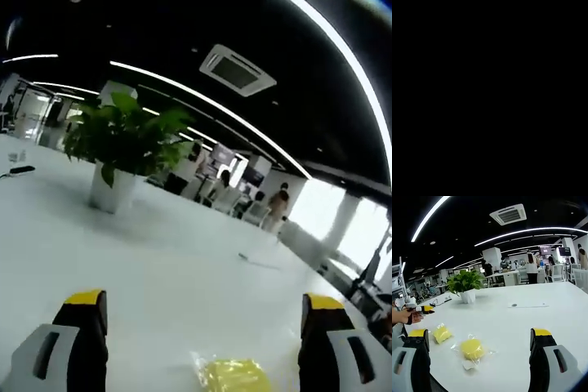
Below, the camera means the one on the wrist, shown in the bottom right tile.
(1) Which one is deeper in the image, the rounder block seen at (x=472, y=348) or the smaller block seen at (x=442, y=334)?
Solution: For the smaller block seen at (x=442, y=334) versus the rounder block seen at (x=472, y=348), the deeper object is the smaller block.
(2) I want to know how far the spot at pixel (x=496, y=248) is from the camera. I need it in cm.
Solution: From the viewpoint of this photo, the spot at pixel (x=496, y=248) is 517.5 centimeters away.
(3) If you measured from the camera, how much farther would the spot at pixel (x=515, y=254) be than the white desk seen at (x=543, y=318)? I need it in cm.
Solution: The range offset of the spot at pixel (x=515, y=254) beyond the white desk seen at (x=543, y=318) is 522.4 centimeters.
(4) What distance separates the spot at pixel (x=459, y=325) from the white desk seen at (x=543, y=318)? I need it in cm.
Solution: Measured in 3D, the distance from the spot at pixel (x=459, y=325) to the white desk seen at (x=543, y=318) is 47.4 centimeters.
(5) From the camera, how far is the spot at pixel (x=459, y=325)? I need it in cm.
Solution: Seen from the camera, the spot at pixel (x=459, y=325) lies at a depth of 47.0 centimeters.
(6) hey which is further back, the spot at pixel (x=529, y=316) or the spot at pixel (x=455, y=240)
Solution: In terms of distance to the camera, between the spot at pixel (x=529, y=316) and the spot at pixel (x=455, y=240) the larger belongs to the spot at pixel (x=455, y=240).
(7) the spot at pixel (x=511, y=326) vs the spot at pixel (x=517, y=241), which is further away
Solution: For the spot at pixel (x=511, y=326) versus the spot at pixel (x=517, y=241), the deeper object is the spot at pixel (x=517, y=241).
